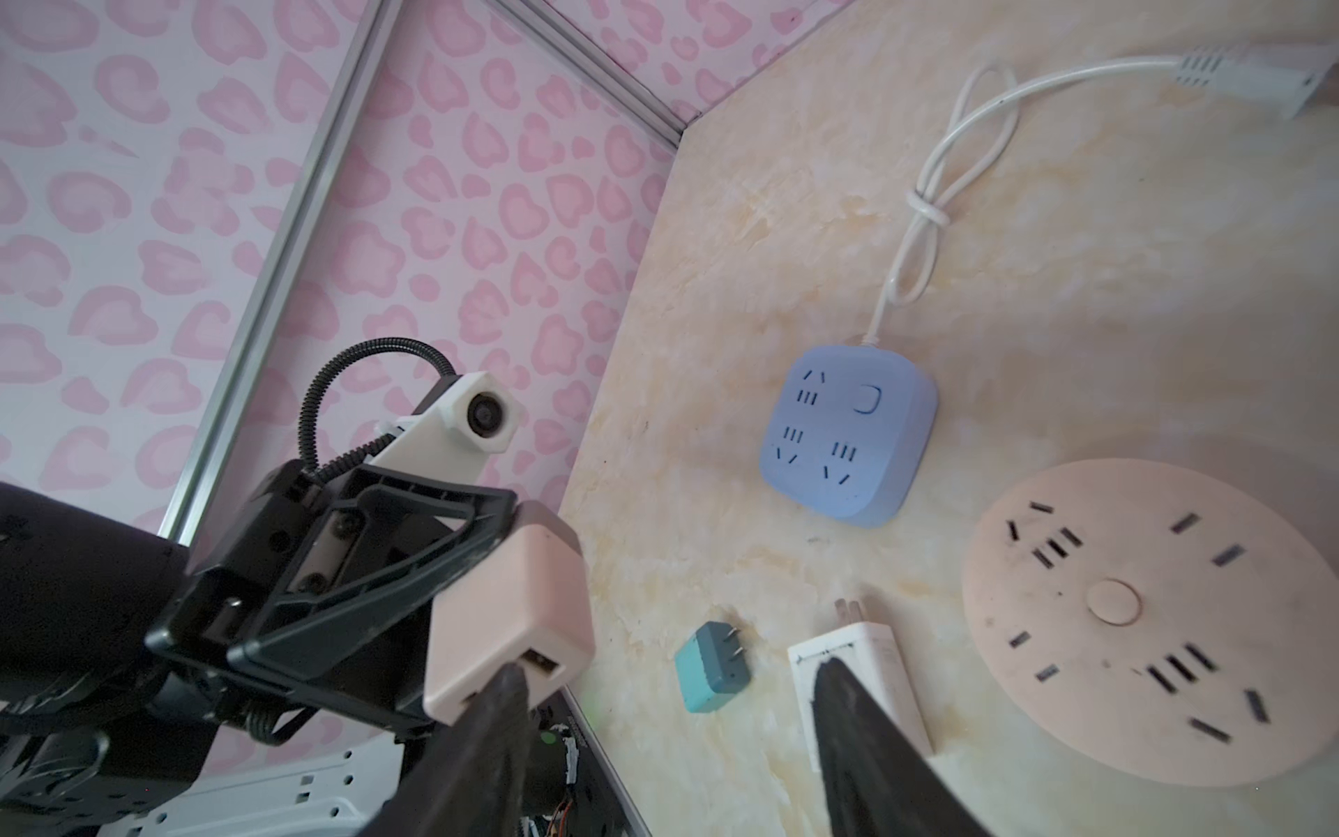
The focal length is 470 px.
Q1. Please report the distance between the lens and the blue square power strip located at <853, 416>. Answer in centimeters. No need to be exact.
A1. 28cm.

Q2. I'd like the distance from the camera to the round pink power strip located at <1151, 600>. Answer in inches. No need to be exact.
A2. 6in.

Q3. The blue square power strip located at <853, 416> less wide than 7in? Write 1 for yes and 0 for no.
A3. 1

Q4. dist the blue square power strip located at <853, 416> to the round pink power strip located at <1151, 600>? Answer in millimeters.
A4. 144mm.

